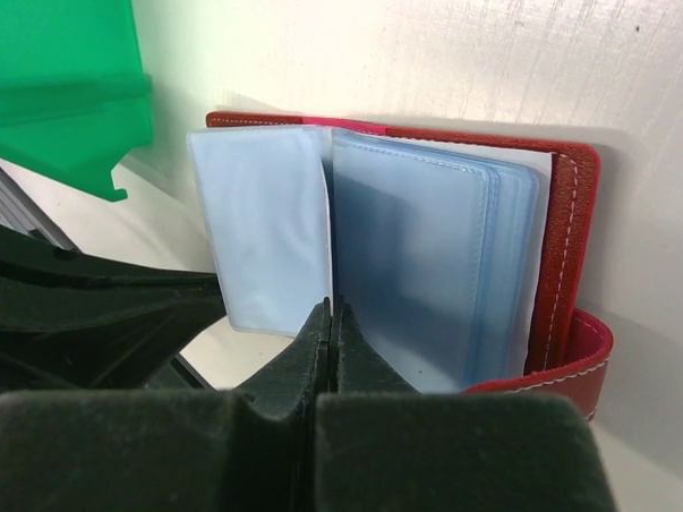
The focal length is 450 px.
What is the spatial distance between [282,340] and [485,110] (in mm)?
155

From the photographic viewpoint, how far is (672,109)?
0.088 metres

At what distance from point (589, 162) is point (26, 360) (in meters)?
0.197

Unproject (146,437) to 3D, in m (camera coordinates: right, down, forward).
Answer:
(-0.014, 0.013, 0.032)

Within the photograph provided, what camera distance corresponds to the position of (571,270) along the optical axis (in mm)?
108

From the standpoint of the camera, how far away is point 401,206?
0.133 meters

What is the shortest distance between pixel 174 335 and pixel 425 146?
0.514ft

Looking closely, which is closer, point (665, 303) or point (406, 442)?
point (406, 442)

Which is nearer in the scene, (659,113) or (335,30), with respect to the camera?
(659,113)

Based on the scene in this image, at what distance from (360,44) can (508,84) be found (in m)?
0.048

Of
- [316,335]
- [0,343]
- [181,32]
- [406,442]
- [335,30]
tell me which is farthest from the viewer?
[181,32]

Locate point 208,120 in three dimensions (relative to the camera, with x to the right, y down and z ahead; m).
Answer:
(-0.058, -0.059, 0.196)

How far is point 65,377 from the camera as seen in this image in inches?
7.24

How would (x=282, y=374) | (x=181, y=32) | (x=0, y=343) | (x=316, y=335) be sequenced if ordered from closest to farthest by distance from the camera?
(x=282, y=374)
(x=316, y=335)
(x=0, y=343)
(x=181, y=32)

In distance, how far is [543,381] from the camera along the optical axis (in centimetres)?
9.2

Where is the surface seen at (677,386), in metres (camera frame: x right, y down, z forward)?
(0.082, 0.032, 0.105)

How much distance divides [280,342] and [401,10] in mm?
164

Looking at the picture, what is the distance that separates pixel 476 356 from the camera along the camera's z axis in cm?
13.4

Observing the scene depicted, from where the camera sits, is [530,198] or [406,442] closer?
[406,442]

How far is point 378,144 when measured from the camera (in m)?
0.132

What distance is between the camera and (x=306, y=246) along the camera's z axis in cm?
16.5

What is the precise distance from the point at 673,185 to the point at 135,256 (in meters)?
0.327

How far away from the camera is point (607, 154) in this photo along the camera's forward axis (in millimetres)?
98
